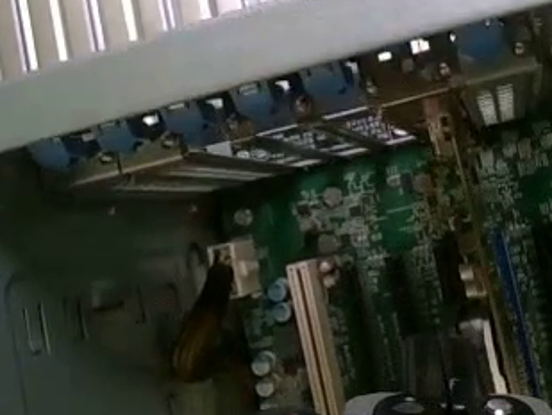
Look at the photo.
> Does the case wall at (402, 6) lie beyond 200 mm of the camera?
No
> Camera-wise, the point at (322, 217) or the point at (290, 11), which is closer?
the point at (290, 11)
> Find the real distance, not the image one, between the point at (474, 68) and the case wall at (402, 6). Roughly is fine.
They're about 44 mm apart.
> Between the point at (43, 147) and the point at (227, 31), which is at greater depth?
It would be the point at (43, 147).
> Which one's further back, the point at (474, 68) or the point at (279, 6)?
I'd go with the point at (474, 68).
> distance from camera to the point at (551, 317)? Roughly is fine.
Estimated at 273 mm.
> Not the pixel distance, the real one: how far is the point at (279, 6) from the point at (322, 217)? Roughly is fine.
Straight line: 163 mm.
> How distant is the point at (551, 317) from the point at (43, 147)? Roughly is fine.
I get 197 mm.
